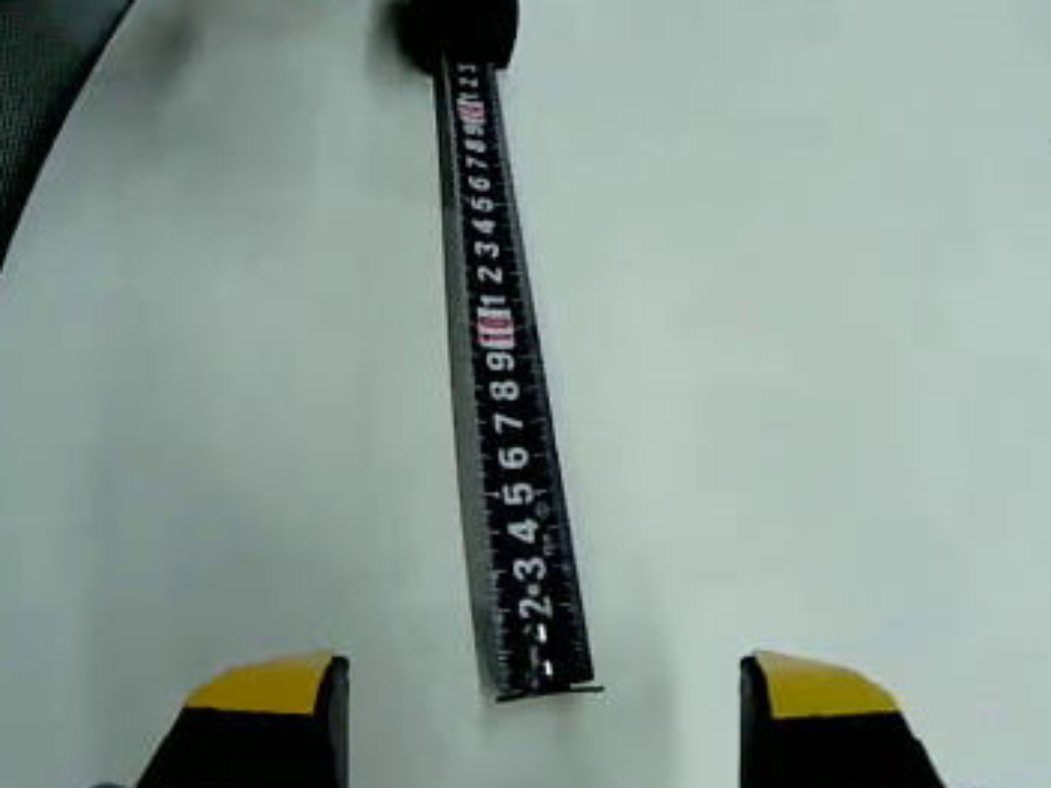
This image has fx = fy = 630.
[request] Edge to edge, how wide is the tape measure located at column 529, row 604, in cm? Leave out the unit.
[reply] 2.5
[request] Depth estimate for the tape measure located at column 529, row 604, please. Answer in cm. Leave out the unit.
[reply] 14.5
